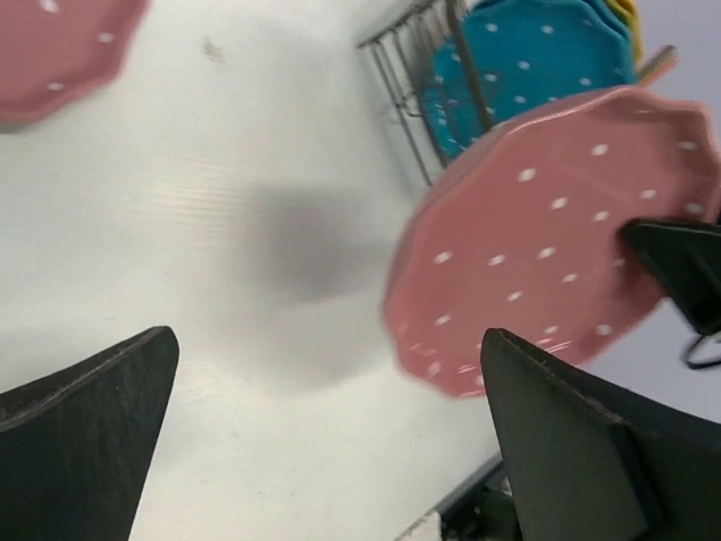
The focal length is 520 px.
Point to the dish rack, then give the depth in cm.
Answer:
[406,72], 52.7 cm

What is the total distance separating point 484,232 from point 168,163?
197 millimetres

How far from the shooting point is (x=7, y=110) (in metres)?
0.232

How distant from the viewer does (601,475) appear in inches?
3.20

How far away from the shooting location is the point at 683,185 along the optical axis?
26.9 cm

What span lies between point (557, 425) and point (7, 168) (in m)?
0.270

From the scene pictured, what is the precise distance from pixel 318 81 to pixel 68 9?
204mm

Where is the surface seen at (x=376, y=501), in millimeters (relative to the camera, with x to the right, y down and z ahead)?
(15, 223, 494)

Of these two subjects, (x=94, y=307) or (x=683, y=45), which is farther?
(x=683, y=45)

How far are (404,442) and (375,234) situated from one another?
8.58 inches

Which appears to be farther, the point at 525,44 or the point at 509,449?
the point at 525,44

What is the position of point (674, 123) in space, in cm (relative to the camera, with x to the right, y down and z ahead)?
(14.4, -6.7, 23.9)

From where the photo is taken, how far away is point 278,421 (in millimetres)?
393

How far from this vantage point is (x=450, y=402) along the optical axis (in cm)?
61.2

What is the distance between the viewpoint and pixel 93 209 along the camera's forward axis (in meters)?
0.281

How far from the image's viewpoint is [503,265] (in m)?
0.273

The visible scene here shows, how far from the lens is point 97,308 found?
0.283m

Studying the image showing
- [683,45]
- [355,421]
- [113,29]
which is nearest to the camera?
[113,29]
